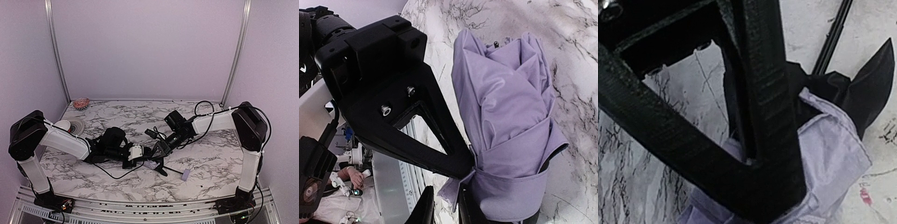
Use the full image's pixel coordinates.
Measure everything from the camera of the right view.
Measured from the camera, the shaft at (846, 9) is 182 millimeters away.
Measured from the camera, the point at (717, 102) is 203 millimeters away.
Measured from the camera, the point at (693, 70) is 222 millimeters away.
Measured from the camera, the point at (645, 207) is 194 millimeters away.
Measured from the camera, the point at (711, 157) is 76 millimeters away.
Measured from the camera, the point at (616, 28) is 67 millimeters away.
